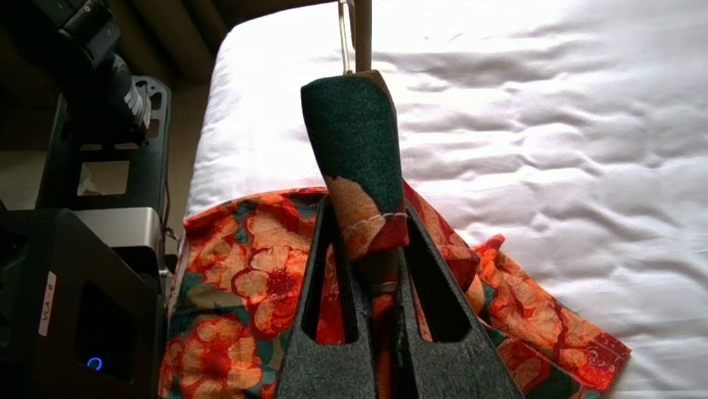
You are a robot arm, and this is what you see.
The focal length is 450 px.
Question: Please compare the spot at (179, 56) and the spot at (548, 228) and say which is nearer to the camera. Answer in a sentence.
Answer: Comparing the spot at (179, 56) with the spot at (548, 228), the nearer to the camera is the spot at (548, 228).

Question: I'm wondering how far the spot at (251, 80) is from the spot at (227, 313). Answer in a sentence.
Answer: The distance separating the spot at (227, 313) and the spot at (251, 80) is roughly 33.5cm.

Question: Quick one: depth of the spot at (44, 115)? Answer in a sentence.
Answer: In camera coordinates, the spot at (44, 115) has a depth of 168.6cm.

